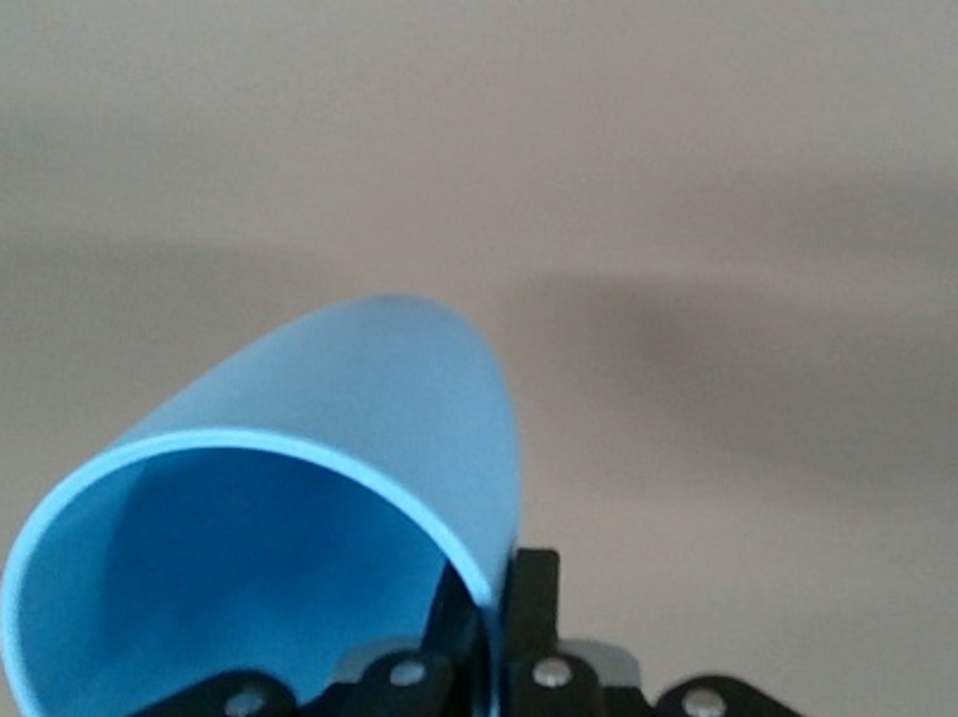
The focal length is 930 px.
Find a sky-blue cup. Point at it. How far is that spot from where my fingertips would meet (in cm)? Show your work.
Where the fingertips would meet: pixel (507, 606), depth ≈ 16.4 cm
Sky-blue cup: pixel (272, 527), depth ≈ 21.8 cm
Ahead = object depth − fingertip depth = 21.8 − 16.4 = 5.4 cm
Right of the fingertips ≈ -5.9 cm
Down from the fingertips ≈ 0.1 cm
Distance = √(ahead² + right² + down²) = √(5.4² + (-5.9)² + 0.1²) = 8.0 cm
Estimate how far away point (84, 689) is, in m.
0.161
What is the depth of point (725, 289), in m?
0.362
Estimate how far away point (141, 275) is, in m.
0.373
